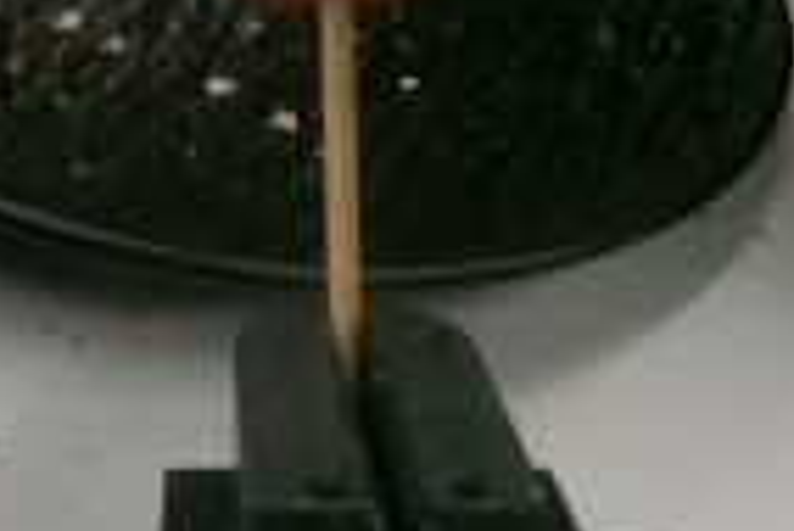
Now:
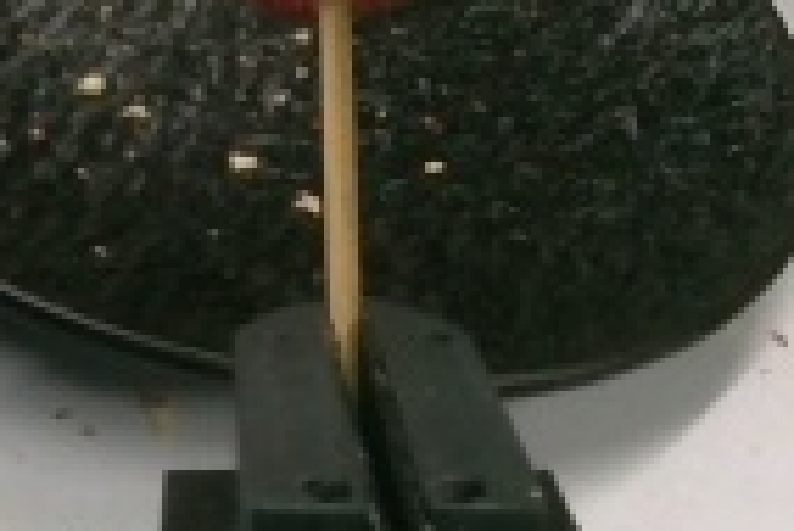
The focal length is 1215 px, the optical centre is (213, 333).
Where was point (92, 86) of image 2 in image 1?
[69, 23]
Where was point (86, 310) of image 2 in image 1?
[65, 217]
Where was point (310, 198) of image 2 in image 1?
[287, 120]
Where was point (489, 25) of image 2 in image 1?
out of view
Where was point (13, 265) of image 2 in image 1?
out of view
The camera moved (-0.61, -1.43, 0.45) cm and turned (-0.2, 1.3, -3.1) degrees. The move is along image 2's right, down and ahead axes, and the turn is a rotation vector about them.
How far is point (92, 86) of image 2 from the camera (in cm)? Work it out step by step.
In image 1: (69, 23)
Lens distortion: small
With the camera's turn undone = (69, 23) rotated by (0.2, -1.3, 3.1) degrees = (58, 9)
Shift in y = 9 - 86 = -77 px
Pixels from centre = 9 - 333 = -324 px
Depth = (focal length * move down - pixels from centre * move ahead) / shift = (1215 * (-1.43) - (-324) * 0.45) / (-77) = (-1737.45 - (-145.8)) / (-77) = -1591.65 / (-77) = 20.7 cm
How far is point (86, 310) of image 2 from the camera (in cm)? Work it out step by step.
In image 1: (65, 217)
Lens distortion: small
With the camera's turn undone = (65, 217) rotated by (0.2, -1.3, 3.1) degrees = (44, 204)
Shift in y = 204 - 310 = -106 px
Pixels from centre = 204 - 333 = -129 px
Depth = (focal length * move down - pixels from centre * move ahead) / shift = (1215 * (-1.43) - (-129) * 0.45) / (-106) = (-1737.45 - (-58.05)) / (-106) = -1679.4 / (-106) = 15.8 cm
